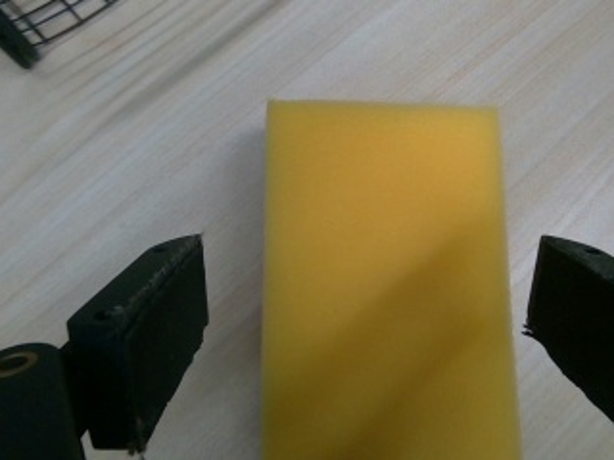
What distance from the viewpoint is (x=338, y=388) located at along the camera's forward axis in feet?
0.348

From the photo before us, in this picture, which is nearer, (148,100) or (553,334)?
(553,334)

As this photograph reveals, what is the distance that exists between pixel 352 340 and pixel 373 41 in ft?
0.367

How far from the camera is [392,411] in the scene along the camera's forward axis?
0.105 meters

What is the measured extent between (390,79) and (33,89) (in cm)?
12.7

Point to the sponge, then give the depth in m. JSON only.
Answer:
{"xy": [386, 288], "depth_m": 0.110}

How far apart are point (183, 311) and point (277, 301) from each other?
3.0cm

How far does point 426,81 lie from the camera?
0.154 metres

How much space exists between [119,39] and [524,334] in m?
0.180

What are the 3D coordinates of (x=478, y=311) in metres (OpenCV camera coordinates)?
(0.046, 0.022, 0.109)

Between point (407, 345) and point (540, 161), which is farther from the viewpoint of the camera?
point (540, 161)

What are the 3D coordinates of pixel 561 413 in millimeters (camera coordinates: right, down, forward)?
(90, 65, 141)

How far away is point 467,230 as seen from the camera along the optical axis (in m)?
0.112

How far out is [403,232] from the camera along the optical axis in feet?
0.366

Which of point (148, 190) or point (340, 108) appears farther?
point (148, 190)

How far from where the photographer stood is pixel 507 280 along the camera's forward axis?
0.112 meters

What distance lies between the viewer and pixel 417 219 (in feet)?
0.368

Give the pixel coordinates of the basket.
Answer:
(22,29)

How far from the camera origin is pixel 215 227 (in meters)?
0.147
